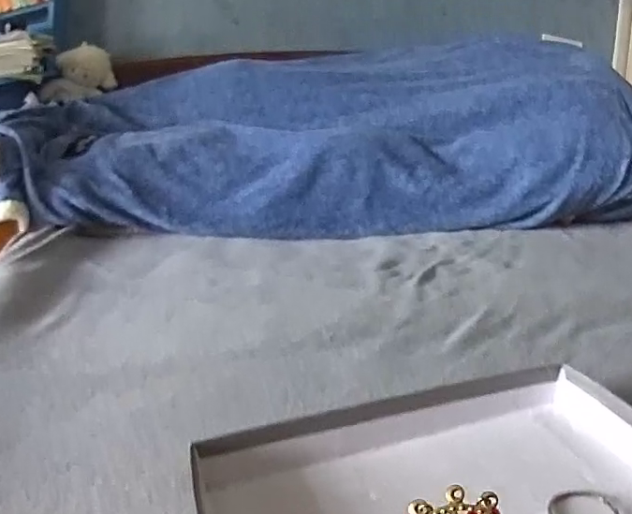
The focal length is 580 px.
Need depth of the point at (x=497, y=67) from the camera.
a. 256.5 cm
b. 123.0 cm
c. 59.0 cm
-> b
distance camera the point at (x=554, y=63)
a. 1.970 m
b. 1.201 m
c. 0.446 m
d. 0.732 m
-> b
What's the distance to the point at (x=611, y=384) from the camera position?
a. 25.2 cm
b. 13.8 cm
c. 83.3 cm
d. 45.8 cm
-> d
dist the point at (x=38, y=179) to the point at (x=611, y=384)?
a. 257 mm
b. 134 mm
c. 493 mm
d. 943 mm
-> d
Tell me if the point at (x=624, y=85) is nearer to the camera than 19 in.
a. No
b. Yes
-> a
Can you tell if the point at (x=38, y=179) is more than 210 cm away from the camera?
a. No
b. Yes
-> a
